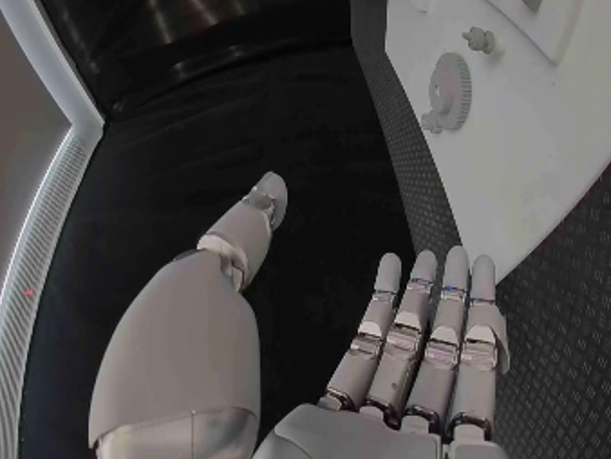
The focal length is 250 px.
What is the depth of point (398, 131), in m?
0.390
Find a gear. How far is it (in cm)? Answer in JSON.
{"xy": [449, 91], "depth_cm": 18.5}
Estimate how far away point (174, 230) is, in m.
0.909
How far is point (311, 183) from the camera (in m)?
0.892
